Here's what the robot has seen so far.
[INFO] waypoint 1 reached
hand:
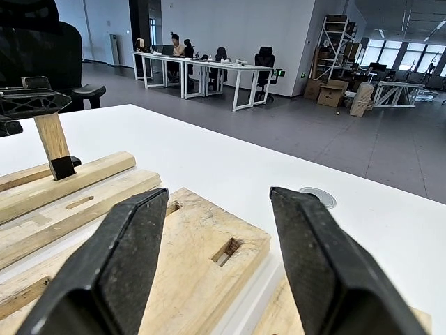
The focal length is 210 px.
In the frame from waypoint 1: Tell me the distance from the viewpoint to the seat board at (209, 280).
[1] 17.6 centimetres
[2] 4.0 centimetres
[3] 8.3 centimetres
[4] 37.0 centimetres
1
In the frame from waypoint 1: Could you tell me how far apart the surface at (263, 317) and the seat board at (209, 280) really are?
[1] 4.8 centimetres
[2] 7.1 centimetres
1
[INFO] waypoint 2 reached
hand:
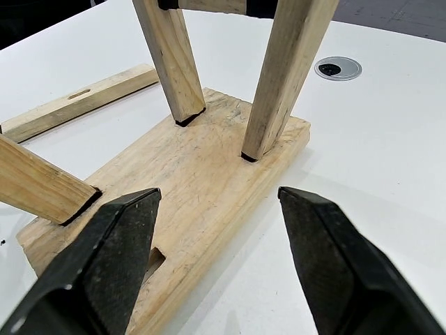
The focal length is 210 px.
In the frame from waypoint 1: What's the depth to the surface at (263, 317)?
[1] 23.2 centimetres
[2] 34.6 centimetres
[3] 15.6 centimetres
3
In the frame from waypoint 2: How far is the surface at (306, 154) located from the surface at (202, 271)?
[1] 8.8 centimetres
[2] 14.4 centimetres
2
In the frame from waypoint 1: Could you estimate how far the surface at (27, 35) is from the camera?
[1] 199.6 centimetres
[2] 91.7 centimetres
2
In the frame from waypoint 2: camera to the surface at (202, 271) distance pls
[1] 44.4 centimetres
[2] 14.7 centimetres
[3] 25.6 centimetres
2
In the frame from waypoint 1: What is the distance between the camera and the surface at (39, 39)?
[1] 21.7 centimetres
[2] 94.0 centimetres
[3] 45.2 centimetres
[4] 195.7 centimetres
2
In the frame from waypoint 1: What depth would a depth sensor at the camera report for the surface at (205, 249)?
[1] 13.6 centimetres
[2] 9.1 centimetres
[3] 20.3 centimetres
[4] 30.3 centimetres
3
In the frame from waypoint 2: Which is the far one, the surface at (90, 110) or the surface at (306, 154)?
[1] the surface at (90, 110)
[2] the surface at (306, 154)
1
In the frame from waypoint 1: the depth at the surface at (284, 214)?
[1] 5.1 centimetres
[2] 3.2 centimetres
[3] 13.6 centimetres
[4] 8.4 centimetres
4
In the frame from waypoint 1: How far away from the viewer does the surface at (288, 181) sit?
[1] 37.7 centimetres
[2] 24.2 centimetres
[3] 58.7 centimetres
1
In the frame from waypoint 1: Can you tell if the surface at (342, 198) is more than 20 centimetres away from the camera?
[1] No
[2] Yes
2
